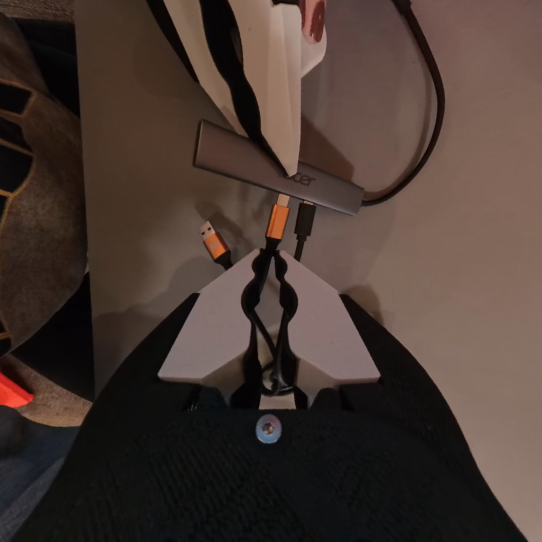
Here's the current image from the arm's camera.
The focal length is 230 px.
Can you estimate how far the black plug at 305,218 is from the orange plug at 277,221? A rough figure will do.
2 centimeters

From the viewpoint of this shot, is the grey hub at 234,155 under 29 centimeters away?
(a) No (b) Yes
b

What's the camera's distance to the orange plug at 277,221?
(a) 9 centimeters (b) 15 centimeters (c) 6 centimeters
b

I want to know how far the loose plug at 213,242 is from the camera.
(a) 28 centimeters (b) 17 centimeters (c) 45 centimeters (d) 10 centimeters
b

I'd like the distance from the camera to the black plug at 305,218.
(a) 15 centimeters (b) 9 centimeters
a

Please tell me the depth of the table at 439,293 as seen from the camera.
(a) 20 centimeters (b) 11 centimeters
a

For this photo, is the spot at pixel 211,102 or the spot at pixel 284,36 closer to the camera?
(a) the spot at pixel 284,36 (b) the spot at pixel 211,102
a

